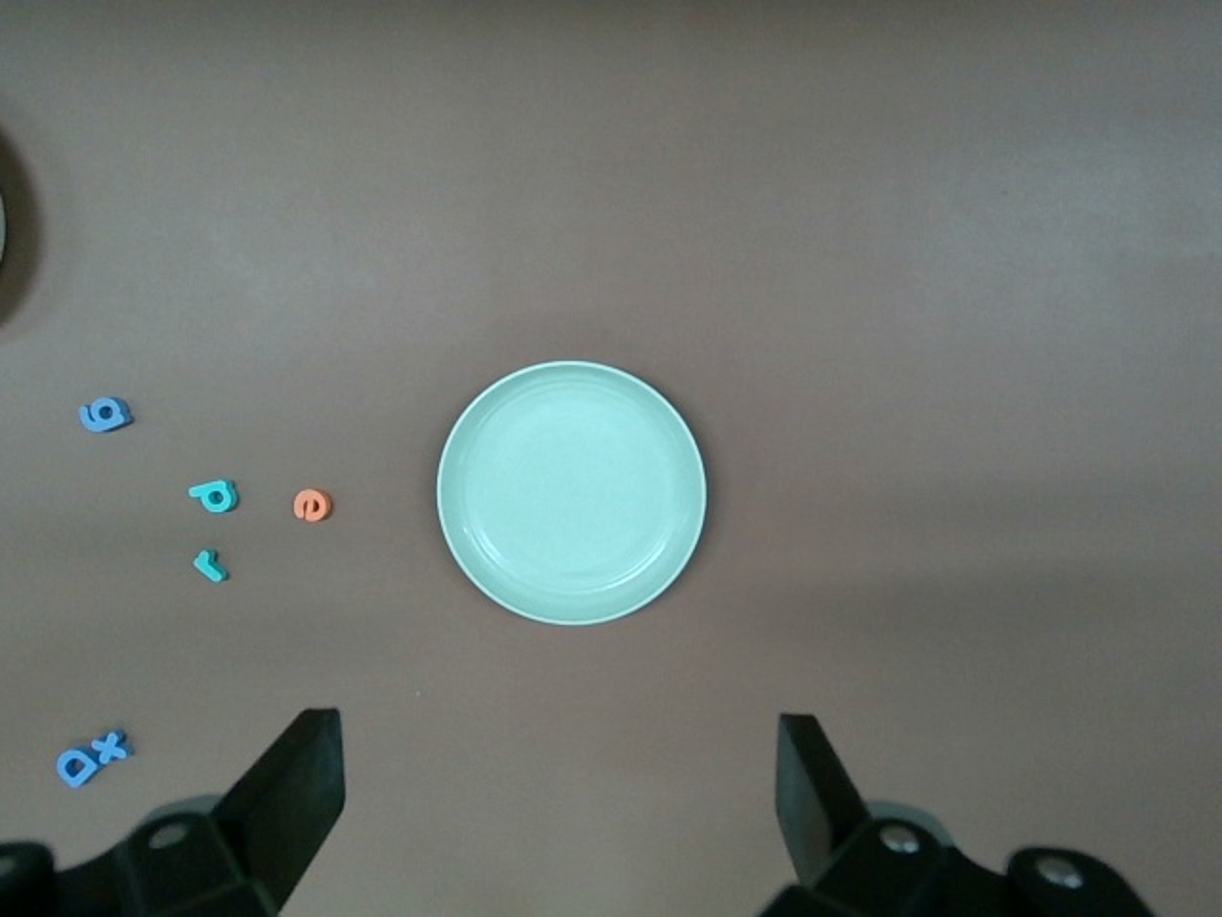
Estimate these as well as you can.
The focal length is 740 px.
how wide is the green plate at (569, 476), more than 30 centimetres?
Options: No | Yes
No
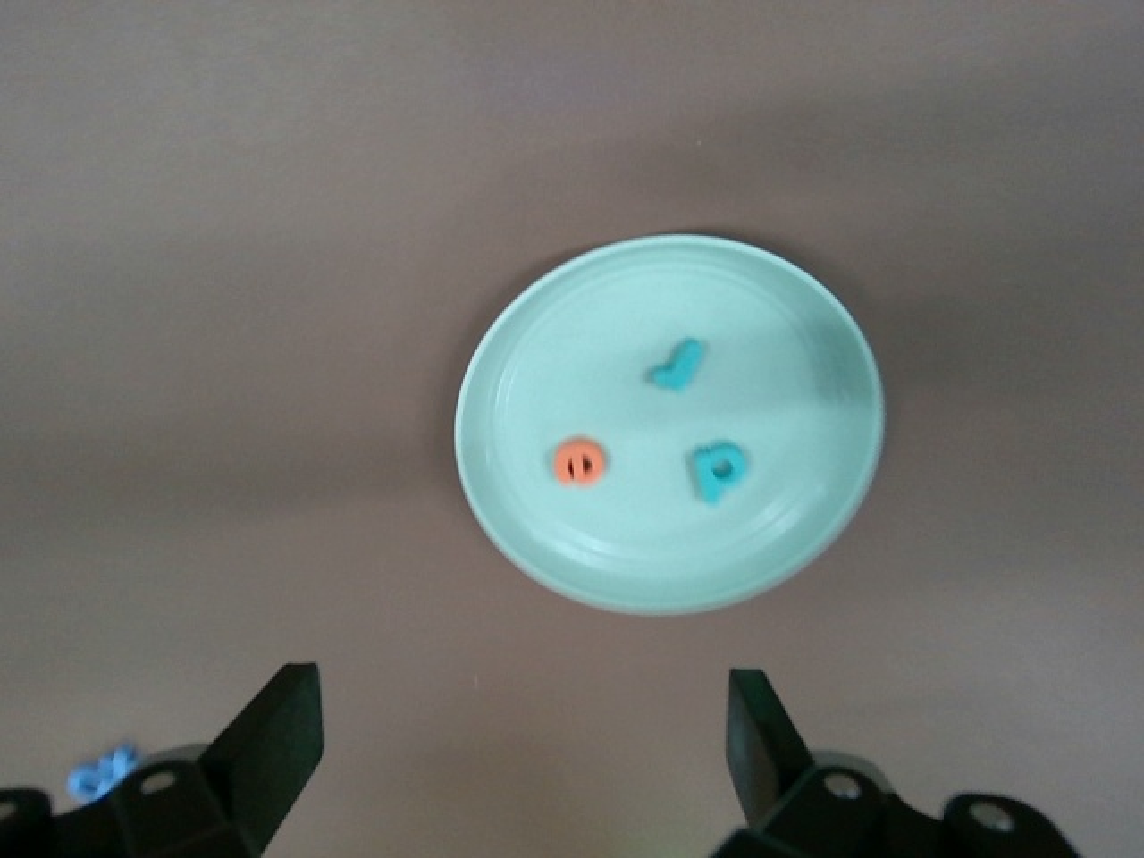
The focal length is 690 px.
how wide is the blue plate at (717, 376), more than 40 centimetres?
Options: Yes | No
No
